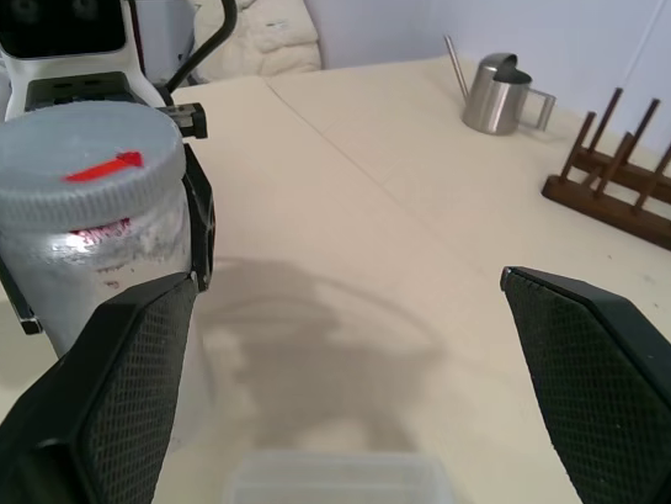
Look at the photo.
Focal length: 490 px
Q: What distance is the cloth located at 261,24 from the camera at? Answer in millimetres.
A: Approximately 1161 mm
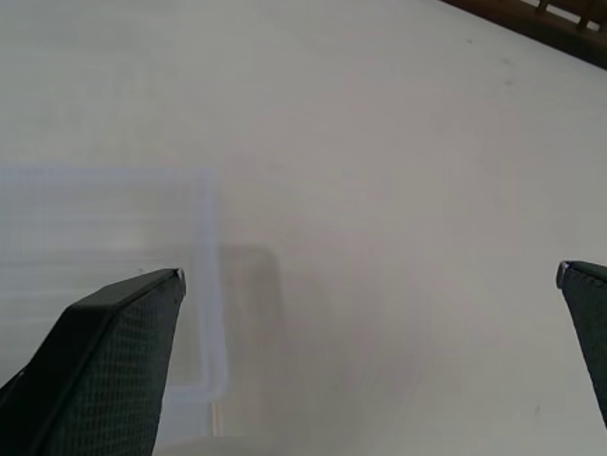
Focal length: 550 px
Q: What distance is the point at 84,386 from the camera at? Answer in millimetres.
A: Approximately 66 mm
